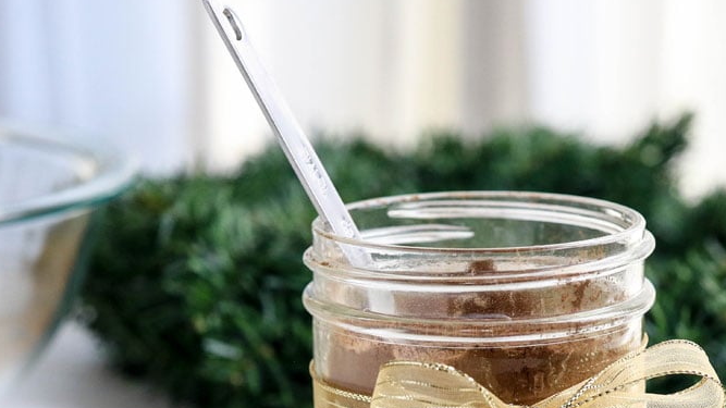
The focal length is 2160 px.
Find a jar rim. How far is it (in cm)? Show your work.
Pixel: (483, 206)
Edge pixels: (305, 252), (648, 232)
Size in pixels = sqrt((648 - 305)^2 + (252 - 232)^2) = 344 px
Physical size: about 7.7 cm
Distance from the camera = focal length * physical size / size in pixels = 2160 * 7.7 / 344 = 48.3 cm
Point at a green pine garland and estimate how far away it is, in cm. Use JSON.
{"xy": [715, 268], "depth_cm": 65.0}
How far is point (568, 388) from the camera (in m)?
0.46
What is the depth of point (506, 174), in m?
0.81
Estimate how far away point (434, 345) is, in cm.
45.5
